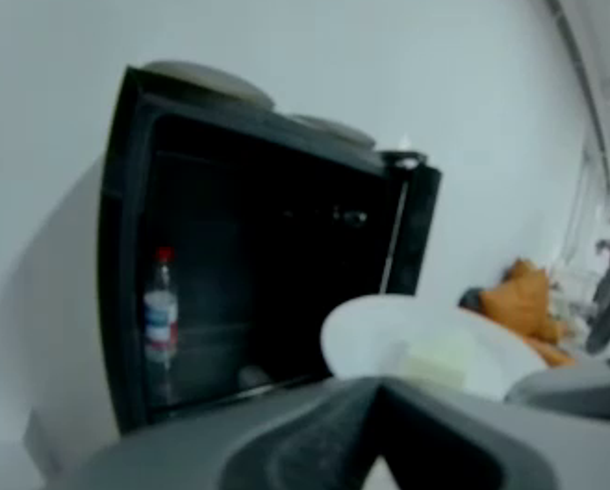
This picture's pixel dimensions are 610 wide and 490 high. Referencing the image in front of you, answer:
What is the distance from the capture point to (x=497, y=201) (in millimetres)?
1220

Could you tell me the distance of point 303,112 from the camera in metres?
0.658

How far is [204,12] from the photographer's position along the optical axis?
1.605ft

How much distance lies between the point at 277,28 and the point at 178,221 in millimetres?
481

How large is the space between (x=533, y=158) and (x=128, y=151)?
200.5cm

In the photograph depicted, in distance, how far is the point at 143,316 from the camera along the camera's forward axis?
0.510 meters

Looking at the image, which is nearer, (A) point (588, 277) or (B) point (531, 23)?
(B) point (531, 23)

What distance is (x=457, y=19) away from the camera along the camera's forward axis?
2.617 feet

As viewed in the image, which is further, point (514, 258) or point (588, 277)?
point (588, 277)

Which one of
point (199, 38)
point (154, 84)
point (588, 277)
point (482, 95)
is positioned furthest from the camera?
point (588, 277)

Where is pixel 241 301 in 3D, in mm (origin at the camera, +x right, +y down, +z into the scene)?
(-147, 129, 652)

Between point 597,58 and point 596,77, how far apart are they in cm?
19.2

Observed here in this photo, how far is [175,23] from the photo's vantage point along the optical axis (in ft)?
1.549

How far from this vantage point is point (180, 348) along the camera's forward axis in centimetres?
59.0

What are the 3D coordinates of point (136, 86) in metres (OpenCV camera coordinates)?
(-0.149, -0.131, 0.214)

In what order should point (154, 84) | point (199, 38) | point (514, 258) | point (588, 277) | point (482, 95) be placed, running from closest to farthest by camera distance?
point (154, 84)
point (199, 38)
point (482, 95)
point (514, 258)
point (588, 277)

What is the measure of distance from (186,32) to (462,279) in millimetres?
1382

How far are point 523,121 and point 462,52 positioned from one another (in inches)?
28.38

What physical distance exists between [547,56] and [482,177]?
1278 millimetres

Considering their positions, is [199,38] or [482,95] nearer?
[199,38]

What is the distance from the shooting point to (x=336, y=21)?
0.620 meters

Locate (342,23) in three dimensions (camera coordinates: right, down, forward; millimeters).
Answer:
(69, -592, 628)

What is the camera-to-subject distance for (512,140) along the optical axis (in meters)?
1.174
